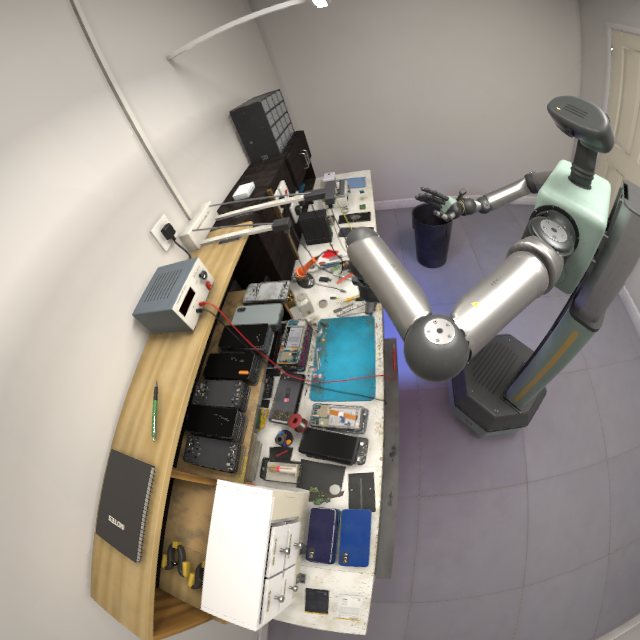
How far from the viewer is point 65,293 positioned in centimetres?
40.0

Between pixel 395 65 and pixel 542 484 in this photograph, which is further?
pixel 395 65

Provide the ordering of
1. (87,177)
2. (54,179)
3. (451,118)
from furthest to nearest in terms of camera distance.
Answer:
(451,118)
(87,177)
(54,179)

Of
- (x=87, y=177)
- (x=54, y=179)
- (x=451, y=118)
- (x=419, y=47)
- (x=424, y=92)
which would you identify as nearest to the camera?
(x=54, y=179)

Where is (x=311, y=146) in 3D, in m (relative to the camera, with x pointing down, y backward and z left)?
(-1.516, -2.091, 0.074)

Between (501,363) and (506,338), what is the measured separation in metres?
0.16

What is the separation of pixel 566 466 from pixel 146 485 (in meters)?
1.82

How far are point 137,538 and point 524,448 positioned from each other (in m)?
1.65

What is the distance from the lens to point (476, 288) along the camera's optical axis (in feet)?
1.25

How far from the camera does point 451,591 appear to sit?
0.77 metres

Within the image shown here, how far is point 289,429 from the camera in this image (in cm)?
76.4

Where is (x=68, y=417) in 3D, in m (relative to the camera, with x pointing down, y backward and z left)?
(0.200, -0.375, 0.516)

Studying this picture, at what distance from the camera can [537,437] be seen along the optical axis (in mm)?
1089

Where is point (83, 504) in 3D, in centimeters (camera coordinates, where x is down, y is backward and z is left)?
(39.9, -34.3, 51.1)

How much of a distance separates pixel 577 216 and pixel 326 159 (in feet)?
7.35

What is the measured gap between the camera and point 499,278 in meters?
0.37

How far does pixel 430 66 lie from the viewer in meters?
1.35

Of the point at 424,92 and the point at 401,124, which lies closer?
the point at 424,92

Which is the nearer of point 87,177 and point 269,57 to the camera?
point 87,177

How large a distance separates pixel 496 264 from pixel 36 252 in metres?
2.46

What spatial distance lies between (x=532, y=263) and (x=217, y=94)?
1.34 m

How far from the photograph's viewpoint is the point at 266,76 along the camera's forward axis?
4.559 ft

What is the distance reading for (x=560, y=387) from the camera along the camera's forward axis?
1.18 metres
